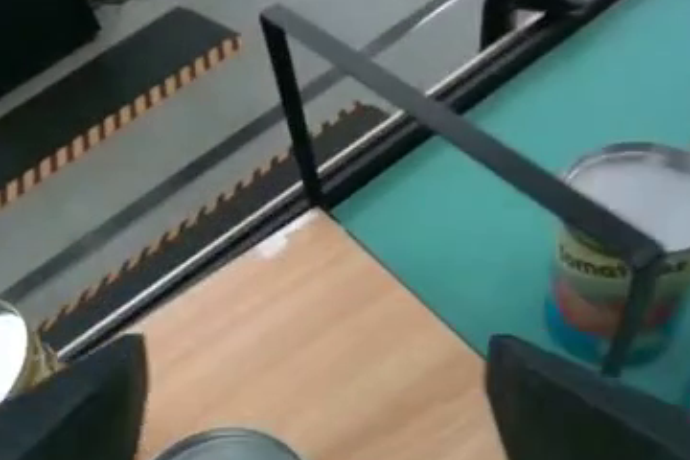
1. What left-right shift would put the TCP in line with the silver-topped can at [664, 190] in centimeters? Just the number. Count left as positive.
-16
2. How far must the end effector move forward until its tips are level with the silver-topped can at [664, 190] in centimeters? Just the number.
17
